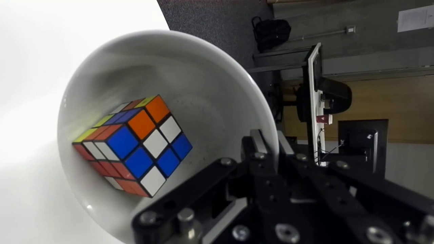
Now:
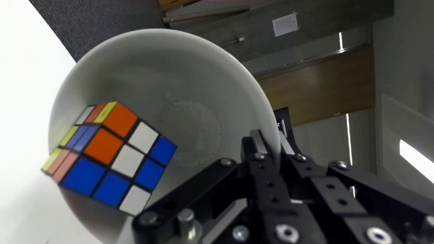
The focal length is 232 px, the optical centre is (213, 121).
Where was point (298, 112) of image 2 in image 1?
[402, 127]
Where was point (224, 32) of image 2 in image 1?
[333, 19]
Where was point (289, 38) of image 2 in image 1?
[416, 36]
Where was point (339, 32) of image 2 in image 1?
out of view
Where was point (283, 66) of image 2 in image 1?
[398, 69]
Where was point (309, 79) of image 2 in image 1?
[430, 90]
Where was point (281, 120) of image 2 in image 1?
[374, 133]
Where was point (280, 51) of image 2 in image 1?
[399, 50]
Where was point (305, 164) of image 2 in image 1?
on the gripper
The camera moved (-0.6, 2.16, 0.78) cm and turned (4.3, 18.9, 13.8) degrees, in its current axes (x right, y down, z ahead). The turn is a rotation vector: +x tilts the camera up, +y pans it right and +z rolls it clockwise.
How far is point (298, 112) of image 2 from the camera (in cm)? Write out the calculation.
Match in image 1: (402, 127)
Lens distortion: small
With the camera's turn undone = (402, 127) rotated by (-4.3, -18.9, -13.8) degrees = (298, 113)
Shift in y = 113 - 112 = 1 px, too small to triangulate
Estimated depth: about 375.3 cm
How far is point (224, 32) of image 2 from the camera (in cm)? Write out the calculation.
Match in image 1: (333, 19)
Lens distortion: small
With the camera's turn undone = (333, 19) rotated by (-4.3, -18.9, -13.8) degrees = (224, 33)
Shift in y = 33 - 32 = 1 px, too small to triangulate
Estimated depth: about 336.5 cm
